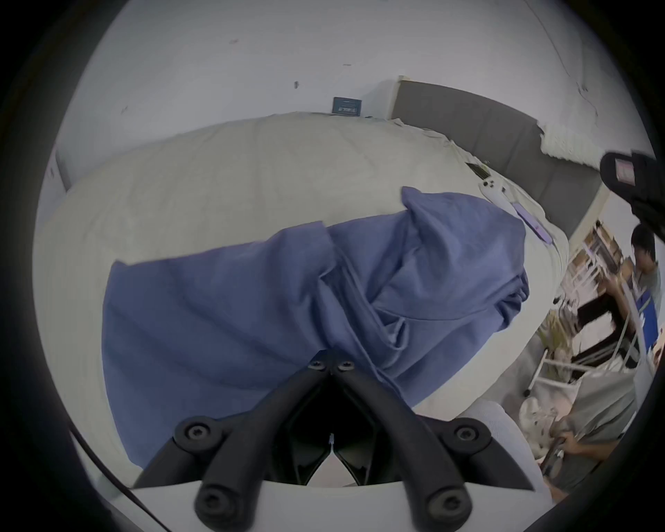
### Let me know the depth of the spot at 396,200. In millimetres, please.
It's 266 millimetres away.

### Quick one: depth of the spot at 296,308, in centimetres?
Depth: 12.1 centimetres.

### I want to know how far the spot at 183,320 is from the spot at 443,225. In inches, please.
roughly 8.5 inches

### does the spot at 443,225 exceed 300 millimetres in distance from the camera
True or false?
false

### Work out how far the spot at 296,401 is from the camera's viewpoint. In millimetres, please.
The camera is 62 millimetres from the spot at 296,401.

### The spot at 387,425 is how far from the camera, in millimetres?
Looks like 49 millimetres.

